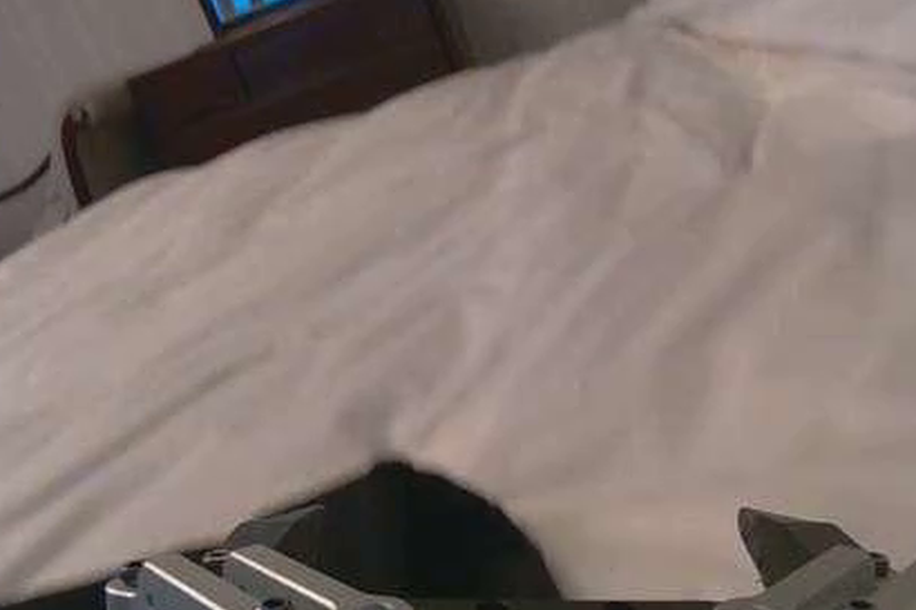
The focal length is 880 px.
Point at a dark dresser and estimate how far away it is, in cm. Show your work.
Pixel: (331, 54)
Endpoints: (141, 132), (442, 11)
Span in the image = √((442 − 141)² + (132 − 11)²) = 324 px
Real span ≈ 116.9 cm
Depth = focal length × real span ÷ span in the image = 880 × 116.9 ÷ 324 = 317.5 cm
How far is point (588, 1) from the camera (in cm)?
341.1
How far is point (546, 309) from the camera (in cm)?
43.9
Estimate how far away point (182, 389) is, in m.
0.525
